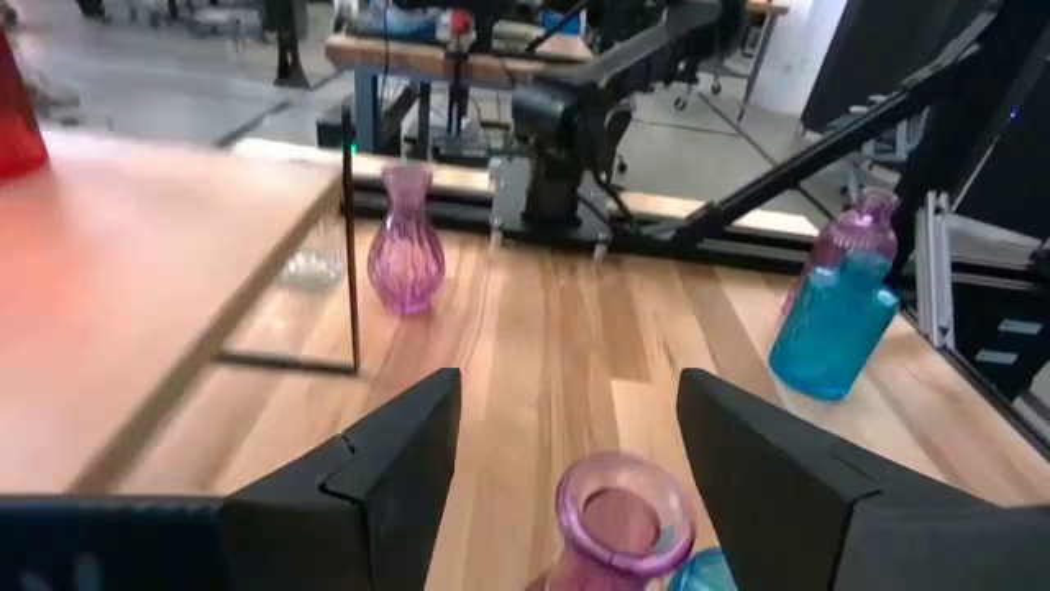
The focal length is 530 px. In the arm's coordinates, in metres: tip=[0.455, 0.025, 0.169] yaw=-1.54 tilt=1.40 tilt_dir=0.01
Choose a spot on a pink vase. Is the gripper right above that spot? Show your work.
Pink vase: pixel (406, 255)
Going straight down, the gripper lands at: (553, 508)
Offset right in the picture ≈ -0.092 m
Offset up in the picture ≈ 0.282 m
Picture right, in the arm's axes = (cos(yaw), sin(yaw)) = (cos(-1.54), sin(-1.54)) = (0.031, -1.000)
Picture up, in the arm's axes = (-sin(yaw), cos(yaw)) = (1.000, 0.031)
Move = offset right × picture right + offset up × picture up = -0.092 × (0.031, -1.000) + 0.282 × (1.000, 0.031) = (0.279, 0.101) m
New position = tip + move = (0.455, 0.025) + (0.279, 0.101) = (0.734, 0.126) m
Length of the move = √(0.279² + 0.101²) = 0.297 m
Lined up (within 0.02 m)? 0.297 ≥ 0.02, so no
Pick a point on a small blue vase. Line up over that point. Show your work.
Small blue vase: pixel (844, 311)
Going straight down, the gripper lands at: (553, 508)
Offset right in the picture ≈ 0.231 m
Offset up in the picture ≈ 0.243 m
Picture right, in the arm's axes = (cos(yaw), sin(yaw)) = (cos(-1.54), sin(-1.54)) = (0.031, -1.000)
Picture up, in the arm's axes = (-sin(yaw), cos(yaw)) = (1.000, 0.031)
Move = offset right × picture right + offset up × picture up = 0.231 × (0.031, -1.000) + 0.243 × (1.000, 0.031) = (0.250, -0.223) m
New position = tip + move = (0.455, 0.025) + (0.250, -0.223) = (0.705, -0.198) m
Length of the move = √(0.250² + (-0.223)²) = 0.335 m
Lined up before the move (within 0.02 m)? 0.335 ≥ 0.02, so no
